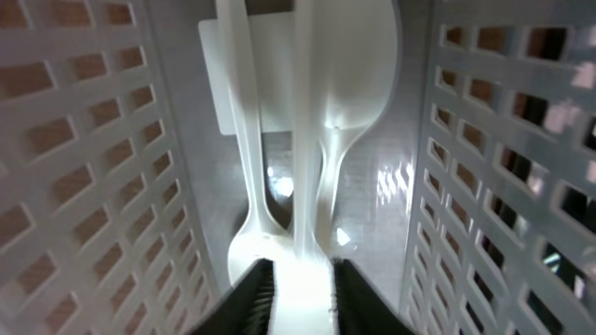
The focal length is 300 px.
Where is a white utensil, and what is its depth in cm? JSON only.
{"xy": [262, 241], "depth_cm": 15.9}
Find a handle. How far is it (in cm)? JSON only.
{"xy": [233, 18], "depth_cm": 11.2}
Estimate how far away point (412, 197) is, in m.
0.146
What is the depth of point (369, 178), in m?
0.142
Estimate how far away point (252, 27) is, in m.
0.115
